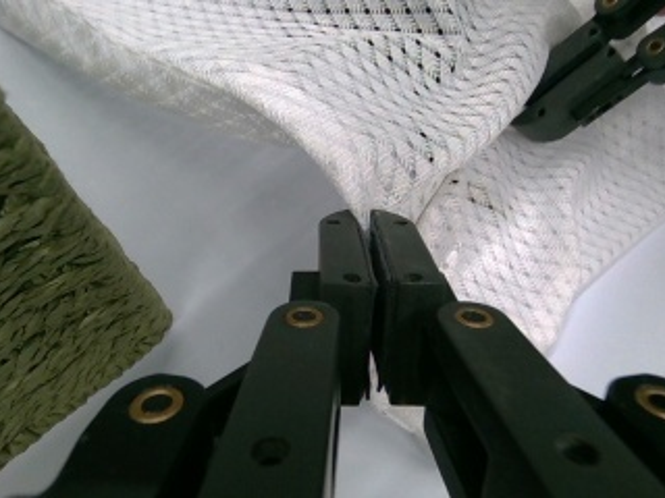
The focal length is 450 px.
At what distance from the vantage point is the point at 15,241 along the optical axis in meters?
0.067

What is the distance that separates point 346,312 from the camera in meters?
0.082

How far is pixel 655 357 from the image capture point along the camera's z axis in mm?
172

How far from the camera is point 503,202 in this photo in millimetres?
182

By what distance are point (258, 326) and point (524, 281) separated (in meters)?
0.102

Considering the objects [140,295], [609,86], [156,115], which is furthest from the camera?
[156,115]

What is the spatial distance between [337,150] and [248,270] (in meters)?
0.053

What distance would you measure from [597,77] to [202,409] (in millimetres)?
164

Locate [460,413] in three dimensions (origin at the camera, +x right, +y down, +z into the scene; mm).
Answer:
(20, 25, 69)

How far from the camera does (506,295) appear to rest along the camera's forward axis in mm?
169

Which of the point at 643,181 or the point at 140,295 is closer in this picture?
the point at 140,295

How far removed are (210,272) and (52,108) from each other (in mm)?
92

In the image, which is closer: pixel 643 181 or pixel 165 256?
pixel 165 256

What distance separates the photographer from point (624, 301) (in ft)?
0.589

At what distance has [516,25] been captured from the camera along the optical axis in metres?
0.165

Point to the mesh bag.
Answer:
(412, 133)

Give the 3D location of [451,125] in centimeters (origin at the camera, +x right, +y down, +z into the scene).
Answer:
(4.4, -4.6, 16.8)

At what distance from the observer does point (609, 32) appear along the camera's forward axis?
6.04 inches
